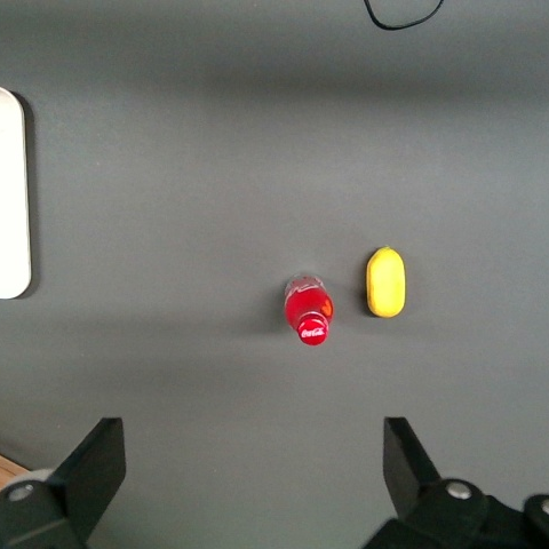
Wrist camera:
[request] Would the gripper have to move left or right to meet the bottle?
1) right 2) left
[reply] 1
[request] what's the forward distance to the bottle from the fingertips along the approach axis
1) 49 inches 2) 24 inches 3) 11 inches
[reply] 3
